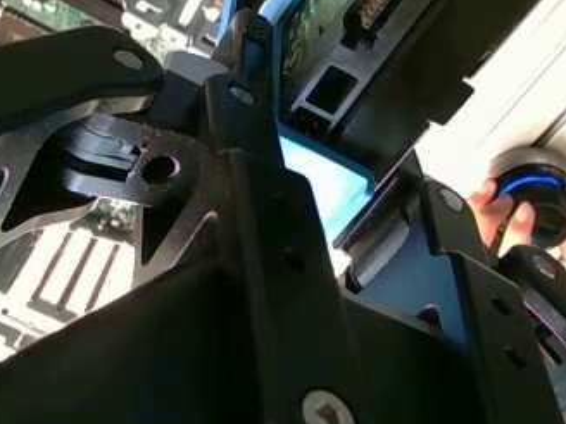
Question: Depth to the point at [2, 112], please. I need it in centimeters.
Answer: 8.5 centimeters

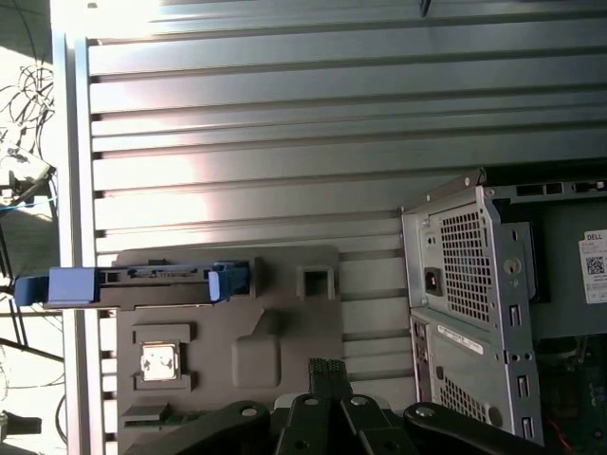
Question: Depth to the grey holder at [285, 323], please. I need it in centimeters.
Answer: 36.5 centimeters

